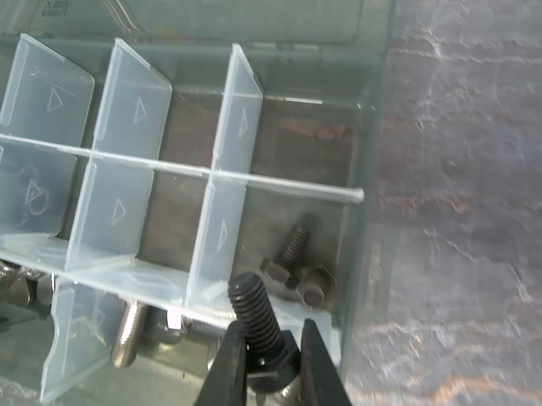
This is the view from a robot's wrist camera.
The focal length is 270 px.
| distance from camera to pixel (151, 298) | 13.6 centimeters. |
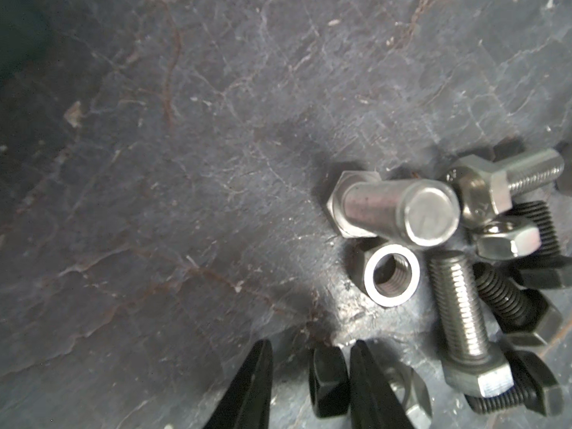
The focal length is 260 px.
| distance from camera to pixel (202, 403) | 10.5 centimeters. |
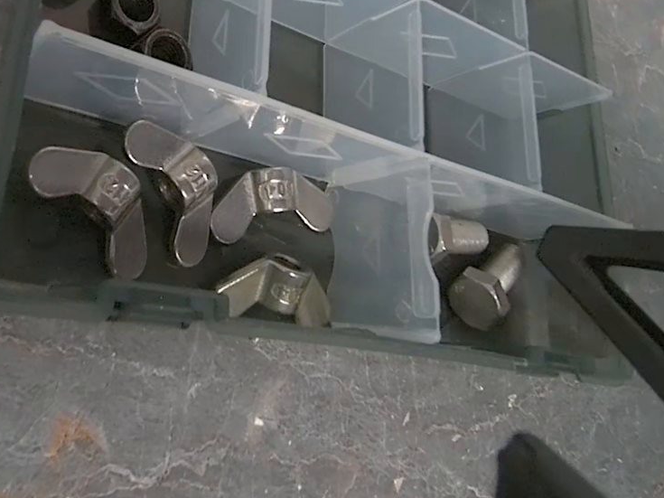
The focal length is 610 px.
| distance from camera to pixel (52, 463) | 19.0 centimeters. |
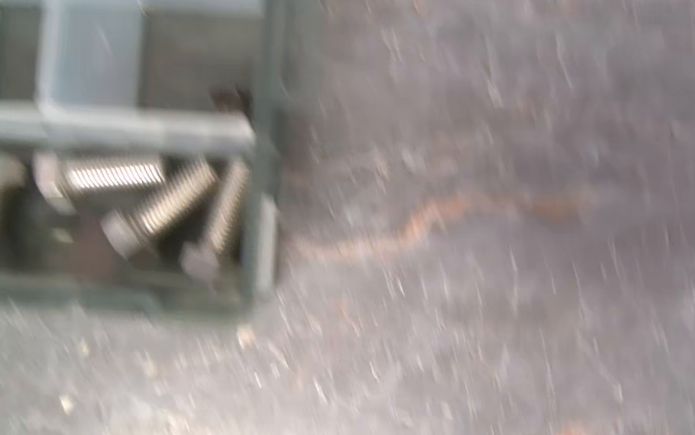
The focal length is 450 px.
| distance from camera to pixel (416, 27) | 21.0 centimeters. |
